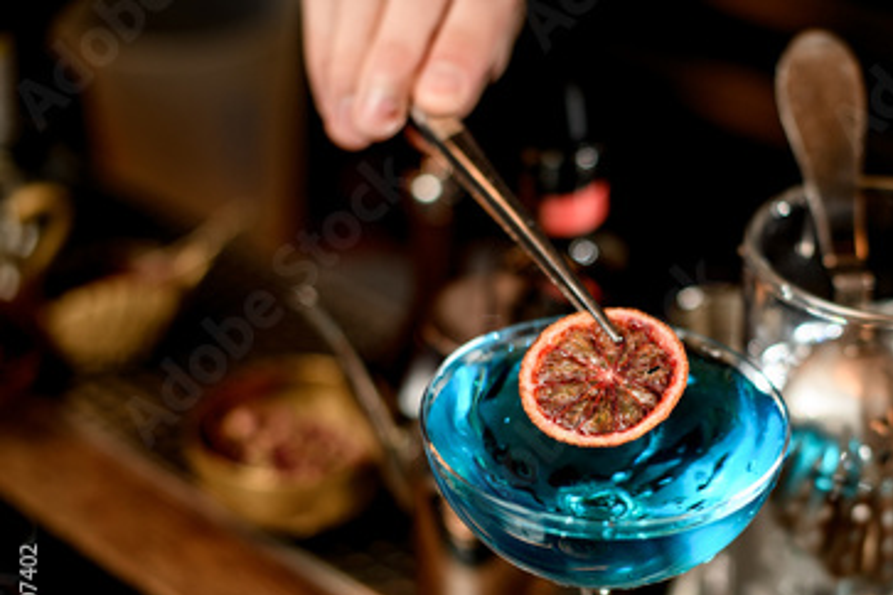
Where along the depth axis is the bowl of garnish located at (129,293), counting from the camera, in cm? 80.4
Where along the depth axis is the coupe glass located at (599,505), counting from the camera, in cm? 55.1
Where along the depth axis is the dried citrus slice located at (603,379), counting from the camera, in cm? 56.2
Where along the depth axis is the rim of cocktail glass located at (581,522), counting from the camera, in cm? 52.6
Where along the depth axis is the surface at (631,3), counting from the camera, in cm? 106.5
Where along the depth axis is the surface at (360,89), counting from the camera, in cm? 64.7
